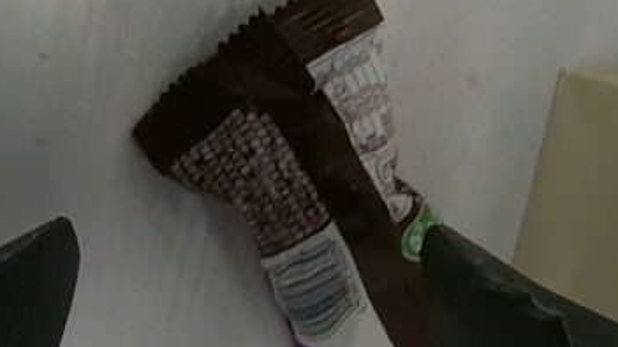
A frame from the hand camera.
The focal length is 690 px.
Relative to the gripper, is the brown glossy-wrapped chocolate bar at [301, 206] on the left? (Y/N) N.
